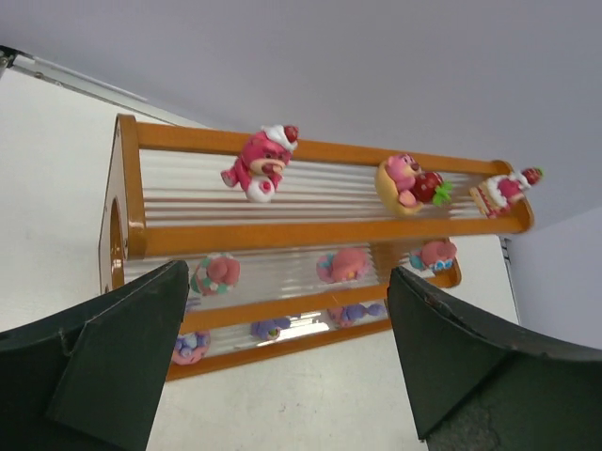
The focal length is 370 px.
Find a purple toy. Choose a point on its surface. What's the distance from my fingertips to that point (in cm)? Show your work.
Where the fingertips would meet: at (286, 272), depth ≈ 14.9 cm
Purple toy: at (268, 329), depth ≈ 52.5 cm
Forward = object depth − fingertip depth = 52.5 − 14.9 = 37.6 cm
Right of the fingertips ≈ -3.8 cm
Down from the fingertips ≈ 12.4 cm
Total distance = √(forward² + right² + down²) = √(37.6² + (-3.8)² + 12.4²) = 39.8 cm
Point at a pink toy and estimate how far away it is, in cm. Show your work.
Pixel: (266, 154)
Edge pixels: (243, 190), (285, 125)
Apparent span = √((285 − 243)² + (190 − 125)²) = 77 px
True span ≈ 5.9 cm
Distance = focal length × true span / apparent span = 370 × 5.9 / 77 = 28.4 cm
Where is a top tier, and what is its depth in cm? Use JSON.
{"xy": [170, 206], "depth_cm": 27.3}
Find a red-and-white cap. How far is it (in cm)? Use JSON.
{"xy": [283, 135], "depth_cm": 26.3}
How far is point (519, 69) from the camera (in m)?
0.527
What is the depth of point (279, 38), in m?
0.513
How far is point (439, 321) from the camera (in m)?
0.094
